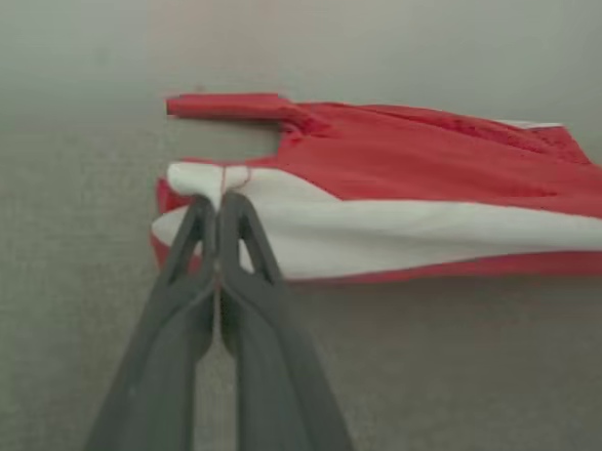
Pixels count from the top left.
Which one is farther, camera-wise: point <371, 317> or point <369, 434>? Reply in plain English. Answer: Comparing how far point <371, 317> and point <369, 434> are from the camera, the farther is point <371, 317>.
Which one is farther, camera-wise: point <520, 408> or point <25, 293>? Reply in plain English. Answer: Comparing how far point <520, 408> and point <25, 293> are from the camera, the farther is point <520, 408>.
Which one is farther, camera-wise: point <547, 426> or point <225, 73>? Reply in plain English. Answer: Comparing how far point <547, 426> and point <225, 73> are from the camera, the farther is point <225, 73>.
how far is point <371, 317> from point <225, 73> in real life
Report lengths in centimeters. Reply in plain English. Answer: distance from point <225, 73> to point <371, 317> is roughly 27.6 centimeters
Estimate the real-world distance between point <369, 434> and point <25, 293>. Report lengths in centimeters. Reply in plain English. Answer: From point <369, 434> to point <25, 293> it is 10.5 centimeters.
Could you estimate how far point <439, 27> is from the camera in centimeters? Reply in plain English. Answer: The camera sees point <439, 27> at a depth of 45.2 centimeters.
